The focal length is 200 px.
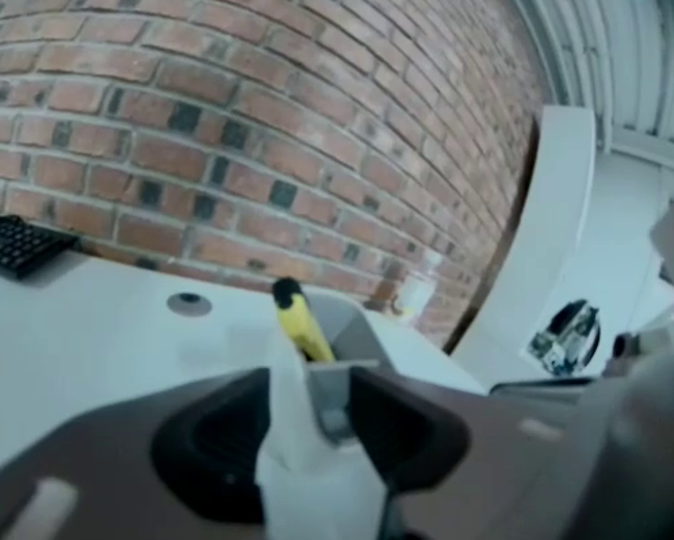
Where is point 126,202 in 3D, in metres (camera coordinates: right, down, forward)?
(-0.292, -0.097, 0.190)

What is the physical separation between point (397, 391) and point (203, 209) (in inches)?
12.46

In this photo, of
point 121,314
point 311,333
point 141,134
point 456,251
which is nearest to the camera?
point 311,333

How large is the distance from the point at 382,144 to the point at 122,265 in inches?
19.24

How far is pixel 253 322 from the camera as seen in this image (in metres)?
0.246

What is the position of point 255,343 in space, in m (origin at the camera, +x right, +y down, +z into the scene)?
(-0.091, 0.084, 0.212)

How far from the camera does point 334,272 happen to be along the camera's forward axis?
418 millimetres

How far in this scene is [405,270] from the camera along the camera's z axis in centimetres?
52.8

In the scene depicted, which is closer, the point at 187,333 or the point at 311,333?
the point at 311,333

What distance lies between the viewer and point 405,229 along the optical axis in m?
0.471

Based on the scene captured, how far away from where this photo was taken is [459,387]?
29.4 cm

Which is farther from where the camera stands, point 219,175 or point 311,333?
point 219,175

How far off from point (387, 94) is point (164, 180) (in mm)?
415

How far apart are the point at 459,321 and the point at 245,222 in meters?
0.994

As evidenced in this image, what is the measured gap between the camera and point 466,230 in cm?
61.8

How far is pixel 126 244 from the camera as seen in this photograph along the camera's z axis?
0.208m

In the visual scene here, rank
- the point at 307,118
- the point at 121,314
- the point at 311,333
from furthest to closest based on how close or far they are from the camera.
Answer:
the point at 307,118, the point at 121,314, the point at 311,333

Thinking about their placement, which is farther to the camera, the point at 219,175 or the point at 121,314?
the point at 219,175

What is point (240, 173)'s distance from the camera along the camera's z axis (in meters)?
0.262

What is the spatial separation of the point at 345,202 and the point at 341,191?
22 millimetres

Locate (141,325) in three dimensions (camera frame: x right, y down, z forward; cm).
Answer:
(-19.2, 5.7, 14.5)

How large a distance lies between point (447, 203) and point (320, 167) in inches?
15.08

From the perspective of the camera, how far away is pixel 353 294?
0.469 metres
